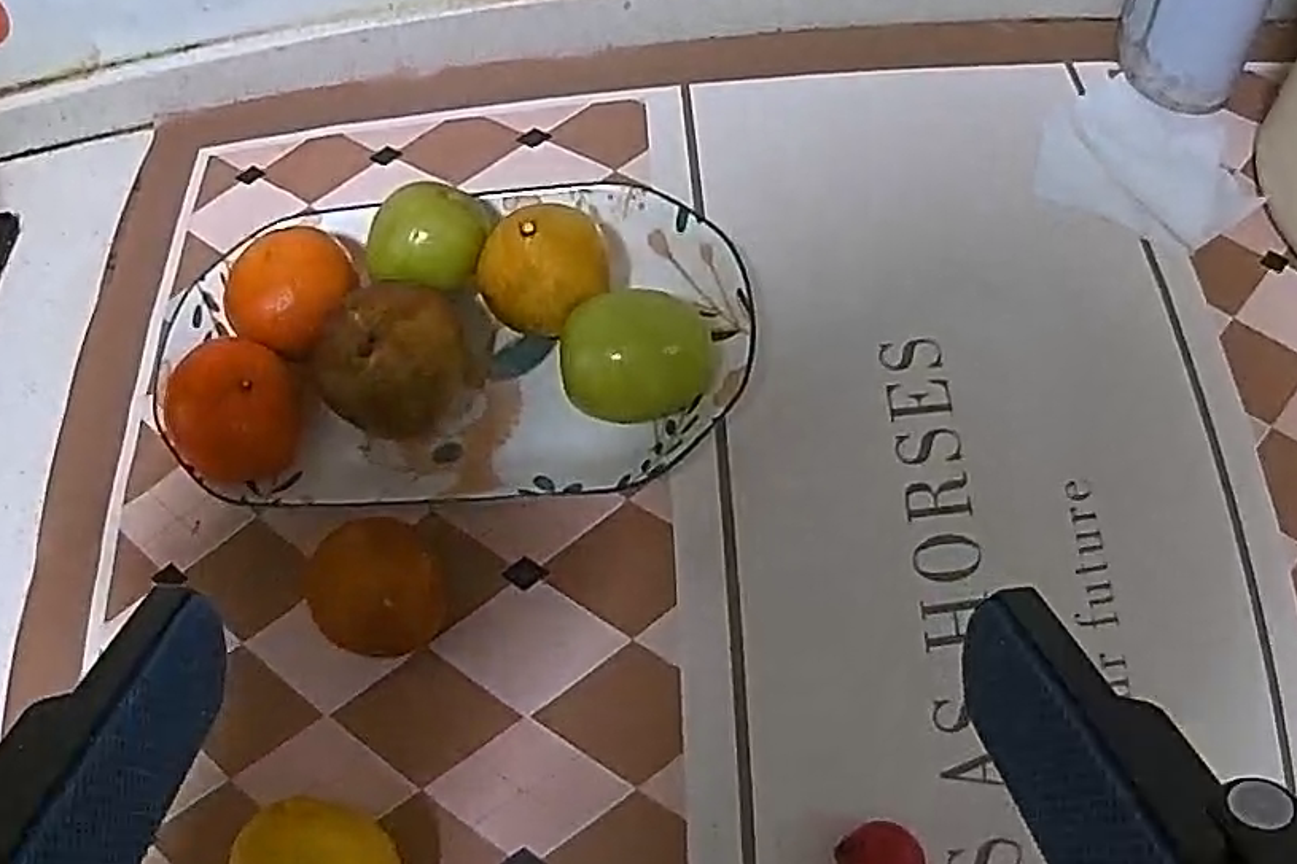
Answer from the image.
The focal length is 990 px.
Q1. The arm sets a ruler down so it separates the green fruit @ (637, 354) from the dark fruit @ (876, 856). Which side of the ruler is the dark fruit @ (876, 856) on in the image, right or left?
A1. right

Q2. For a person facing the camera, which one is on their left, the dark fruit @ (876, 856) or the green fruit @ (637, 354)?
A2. the dark fruit

